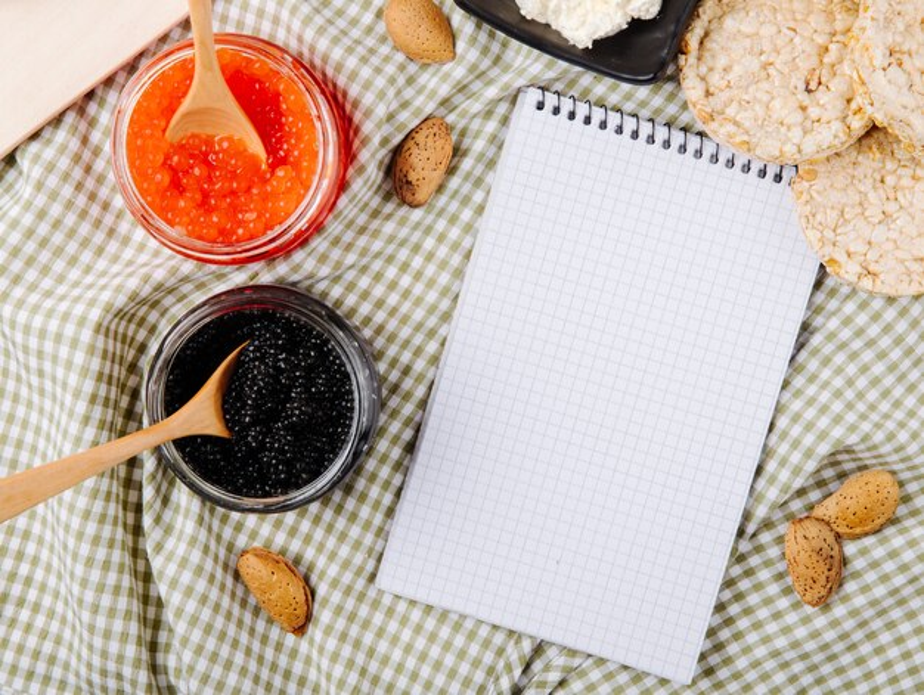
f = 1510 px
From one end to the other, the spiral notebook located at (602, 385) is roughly 209 millimetres.
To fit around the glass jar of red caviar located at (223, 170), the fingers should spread 86 millimetres.
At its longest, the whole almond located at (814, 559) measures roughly 35 millimetres.
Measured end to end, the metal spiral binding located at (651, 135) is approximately 105 millimetres.
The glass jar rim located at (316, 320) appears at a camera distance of 575 millimetres.
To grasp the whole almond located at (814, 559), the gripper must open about 22 millimetres.
